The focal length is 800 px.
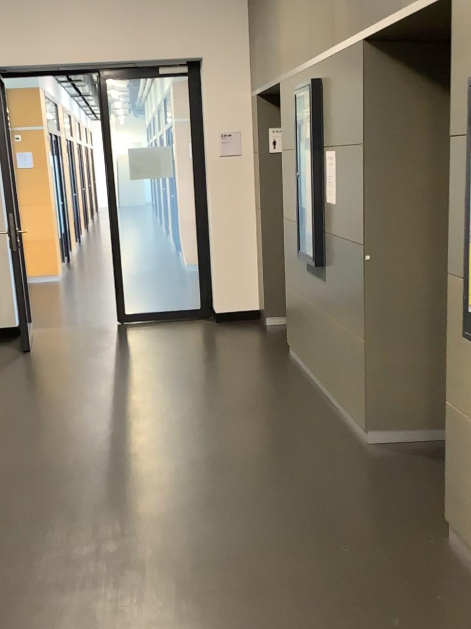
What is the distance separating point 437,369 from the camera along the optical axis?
172 inches

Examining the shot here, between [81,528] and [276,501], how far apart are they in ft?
2.93

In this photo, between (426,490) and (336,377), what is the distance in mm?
1190

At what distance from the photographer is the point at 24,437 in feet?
15.2

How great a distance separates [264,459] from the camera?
419cm

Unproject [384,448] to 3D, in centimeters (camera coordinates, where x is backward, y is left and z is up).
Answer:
(-430, -80, -72)

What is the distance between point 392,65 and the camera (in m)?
4.00

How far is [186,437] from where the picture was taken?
457cm

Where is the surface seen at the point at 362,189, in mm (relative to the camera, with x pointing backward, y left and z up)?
(-4135, -646, 634)

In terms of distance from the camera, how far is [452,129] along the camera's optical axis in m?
2.76

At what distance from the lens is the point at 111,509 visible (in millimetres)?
3643

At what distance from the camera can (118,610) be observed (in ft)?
9.24

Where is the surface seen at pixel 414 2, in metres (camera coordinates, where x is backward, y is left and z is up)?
(-3.06, -0.67, 1.17)

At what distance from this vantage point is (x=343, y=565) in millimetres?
3079
